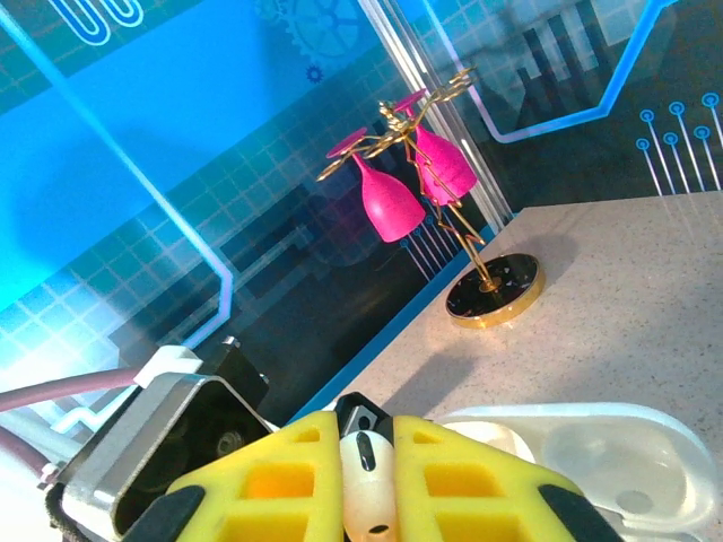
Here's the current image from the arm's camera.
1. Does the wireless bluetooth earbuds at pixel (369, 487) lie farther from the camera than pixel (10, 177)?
No
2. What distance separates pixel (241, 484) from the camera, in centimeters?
Its depth is about 6.5 centimeters.
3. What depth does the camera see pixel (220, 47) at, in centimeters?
Depth: 68.2 centimeters.
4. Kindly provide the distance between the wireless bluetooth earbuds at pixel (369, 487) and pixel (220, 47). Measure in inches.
Approximately 29.6 inches.
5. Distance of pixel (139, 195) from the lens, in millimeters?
The depth is 643 millimeters.
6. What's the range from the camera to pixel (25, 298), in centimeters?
The camera is 58.9 centimeters from pixel (25, 298).
